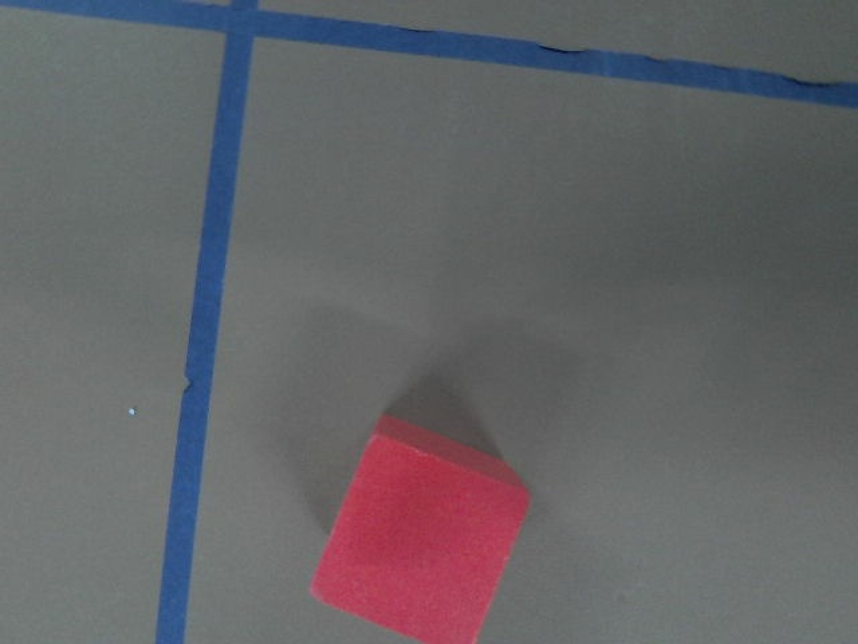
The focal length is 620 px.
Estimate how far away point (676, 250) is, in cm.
23.2
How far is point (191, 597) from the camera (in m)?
0.223
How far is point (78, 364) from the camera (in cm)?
22.4
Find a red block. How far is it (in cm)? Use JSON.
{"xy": [433, 510], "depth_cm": 18.1}
